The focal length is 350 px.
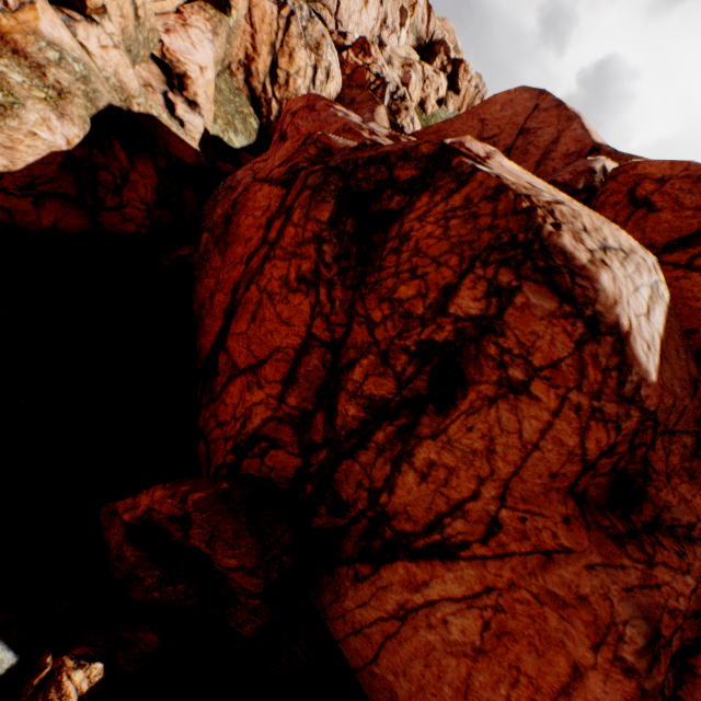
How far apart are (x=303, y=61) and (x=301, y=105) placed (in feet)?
54.9

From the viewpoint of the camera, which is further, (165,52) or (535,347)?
(165,52)

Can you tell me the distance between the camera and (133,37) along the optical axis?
16.3 m

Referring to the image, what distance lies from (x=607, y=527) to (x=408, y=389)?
6.16m

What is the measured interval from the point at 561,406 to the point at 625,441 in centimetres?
187

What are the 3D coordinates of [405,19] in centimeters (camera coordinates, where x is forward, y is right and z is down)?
(4812, 759, -4549)

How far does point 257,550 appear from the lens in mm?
8242

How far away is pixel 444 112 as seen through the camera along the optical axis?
55.7m

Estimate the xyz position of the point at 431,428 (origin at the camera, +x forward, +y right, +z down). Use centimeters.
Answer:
(863, 198, 193)

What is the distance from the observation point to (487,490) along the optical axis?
8.65m

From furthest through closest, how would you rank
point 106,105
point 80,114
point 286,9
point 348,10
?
point 348,10 → point 286,9 → point 106,105 → point 80,114

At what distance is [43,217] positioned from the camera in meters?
12.0

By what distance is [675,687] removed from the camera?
323 inches

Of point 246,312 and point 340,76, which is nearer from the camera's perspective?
point 246,312

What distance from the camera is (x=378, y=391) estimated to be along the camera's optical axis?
27.7ft

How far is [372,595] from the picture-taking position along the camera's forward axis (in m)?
9.68

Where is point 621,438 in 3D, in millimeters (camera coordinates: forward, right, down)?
(7852, 6073, 1975)

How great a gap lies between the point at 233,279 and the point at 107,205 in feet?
21.3

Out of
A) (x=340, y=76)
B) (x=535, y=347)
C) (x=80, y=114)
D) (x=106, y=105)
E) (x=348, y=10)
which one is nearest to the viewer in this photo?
(x=535, y=347)

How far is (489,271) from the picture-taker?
25.8ft

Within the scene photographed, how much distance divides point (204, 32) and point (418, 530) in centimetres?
2978

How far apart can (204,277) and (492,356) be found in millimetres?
11473

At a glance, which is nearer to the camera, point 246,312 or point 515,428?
point 515,428
